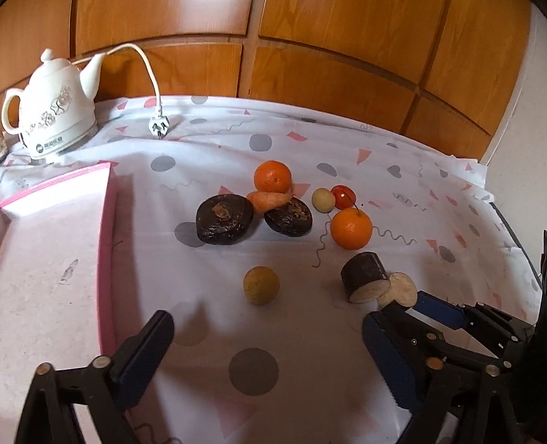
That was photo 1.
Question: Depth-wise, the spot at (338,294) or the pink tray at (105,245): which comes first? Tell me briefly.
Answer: The pink tray at (105,245).

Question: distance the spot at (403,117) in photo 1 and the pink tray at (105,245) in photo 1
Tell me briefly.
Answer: Just about 0.602 metres.

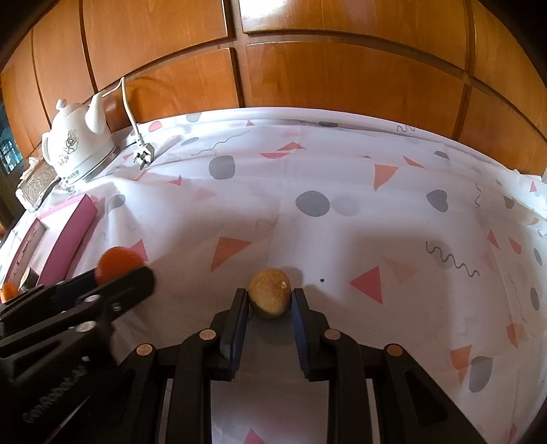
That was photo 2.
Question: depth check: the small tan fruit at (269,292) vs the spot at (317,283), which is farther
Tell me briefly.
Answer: the spot at (317,283)

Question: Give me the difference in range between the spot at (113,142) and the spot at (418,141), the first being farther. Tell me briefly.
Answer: Around 0.086 metres, I think.

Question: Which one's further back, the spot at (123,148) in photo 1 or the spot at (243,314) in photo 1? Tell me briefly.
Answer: It's the spot at (123,148) in photo 1.

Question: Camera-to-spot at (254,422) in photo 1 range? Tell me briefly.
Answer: Maybe 0.098 metres.

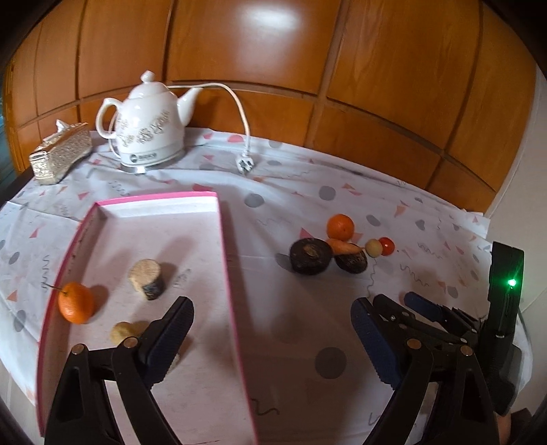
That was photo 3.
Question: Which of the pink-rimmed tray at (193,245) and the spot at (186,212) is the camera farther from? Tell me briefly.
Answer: The spot at (186,212), by depth.

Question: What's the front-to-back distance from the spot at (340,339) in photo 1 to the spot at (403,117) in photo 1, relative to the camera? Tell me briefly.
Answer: By about 0.316 metres.

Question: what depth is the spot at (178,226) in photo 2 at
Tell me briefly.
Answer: Close to 0.170 metres.

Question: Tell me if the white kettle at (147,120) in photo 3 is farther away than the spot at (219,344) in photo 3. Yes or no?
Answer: Yes.

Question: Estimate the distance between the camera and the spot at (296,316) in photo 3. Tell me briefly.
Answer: It's roughly 0.192 metres from the lens.

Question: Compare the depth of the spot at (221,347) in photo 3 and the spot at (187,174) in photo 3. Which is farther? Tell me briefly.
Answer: The spot at (187,174) in photo 3, by depth.

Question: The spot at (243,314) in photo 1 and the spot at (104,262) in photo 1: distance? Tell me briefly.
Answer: The distance is about 0.104 metres.

